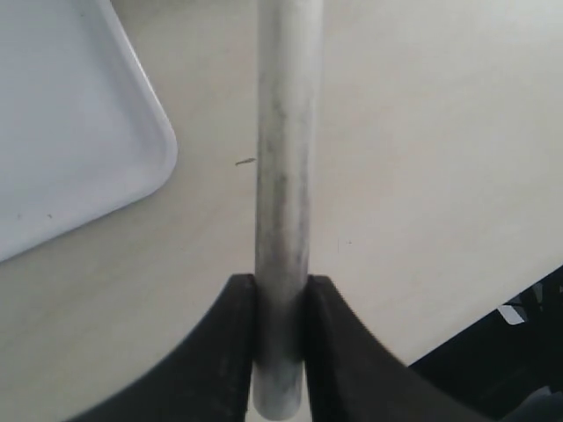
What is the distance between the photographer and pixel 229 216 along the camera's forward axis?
0.285 meters

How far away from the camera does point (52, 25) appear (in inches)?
9.38

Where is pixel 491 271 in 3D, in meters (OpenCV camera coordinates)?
(0.167, 0.063, 0.345)

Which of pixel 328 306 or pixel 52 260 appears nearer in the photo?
pixel 328 306

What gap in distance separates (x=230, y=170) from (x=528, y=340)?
1.274 ft

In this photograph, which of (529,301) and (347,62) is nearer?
(347,62)

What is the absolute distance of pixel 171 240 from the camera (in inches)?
11.02

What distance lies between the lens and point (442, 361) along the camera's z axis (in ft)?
1.350

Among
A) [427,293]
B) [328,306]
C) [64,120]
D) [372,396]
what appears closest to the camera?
[372,396]

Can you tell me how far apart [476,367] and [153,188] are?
380mm

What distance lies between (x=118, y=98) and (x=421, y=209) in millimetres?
219

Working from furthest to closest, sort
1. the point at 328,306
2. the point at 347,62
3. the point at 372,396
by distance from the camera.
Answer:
1. the point at 347,62
2. the point at 328,306
3. the point at 372,396

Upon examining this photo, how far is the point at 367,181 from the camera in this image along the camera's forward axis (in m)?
0.304

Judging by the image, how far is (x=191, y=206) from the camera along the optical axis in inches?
10.93

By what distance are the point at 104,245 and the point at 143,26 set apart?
134 millimetres

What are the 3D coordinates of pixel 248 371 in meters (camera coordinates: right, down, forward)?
(-0.007, 0.040, 0.097)

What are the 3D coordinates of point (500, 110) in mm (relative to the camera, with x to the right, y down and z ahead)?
(159, -58, 315)

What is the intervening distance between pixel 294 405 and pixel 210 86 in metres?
0.200

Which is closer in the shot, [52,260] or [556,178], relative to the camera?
[52,260]

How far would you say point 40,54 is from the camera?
9.45 inches

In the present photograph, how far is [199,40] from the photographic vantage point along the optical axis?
0.257 metres

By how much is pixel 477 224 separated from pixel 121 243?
0.257m

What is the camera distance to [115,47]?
0.811ft
